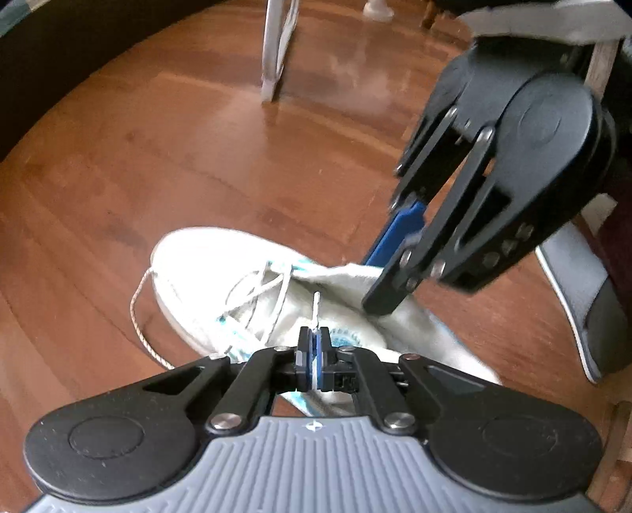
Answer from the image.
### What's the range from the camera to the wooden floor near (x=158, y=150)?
The wooden floor near (x=158, y=150) sits about 30.2 cm away.

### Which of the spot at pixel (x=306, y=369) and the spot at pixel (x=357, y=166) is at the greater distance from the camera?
Looks like the spot at pixel (x=357, y=166).

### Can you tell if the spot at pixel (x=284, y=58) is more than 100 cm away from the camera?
no

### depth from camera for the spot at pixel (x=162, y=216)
26.4 cm from the camera.

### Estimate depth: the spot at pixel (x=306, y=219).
Approximately 27.7 cm.

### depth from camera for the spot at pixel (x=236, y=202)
Somewhere near 27.8 cm.

